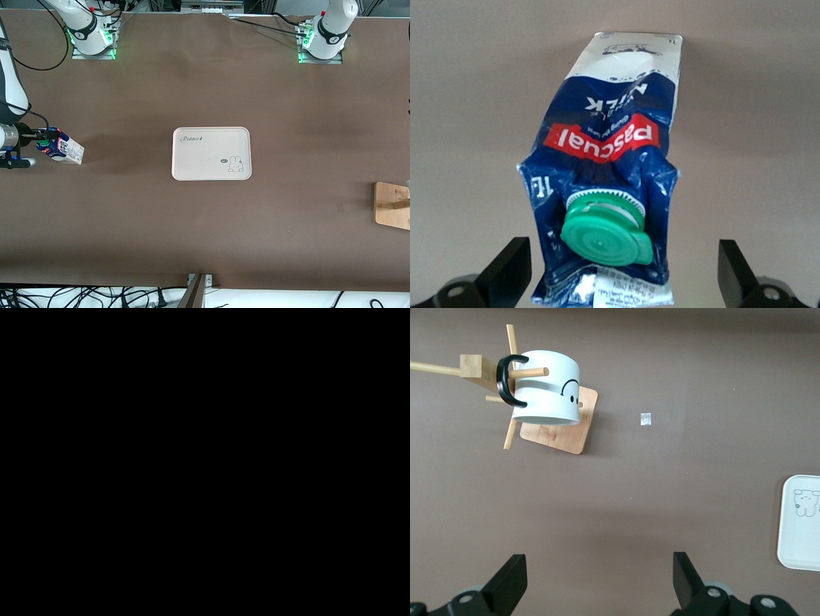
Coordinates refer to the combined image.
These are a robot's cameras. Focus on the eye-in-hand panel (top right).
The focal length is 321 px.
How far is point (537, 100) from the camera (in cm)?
31.0
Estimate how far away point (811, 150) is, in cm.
31.9
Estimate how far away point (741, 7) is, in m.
0.25
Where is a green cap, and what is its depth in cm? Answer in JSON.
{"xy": [606, 232], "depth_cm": 11.2}
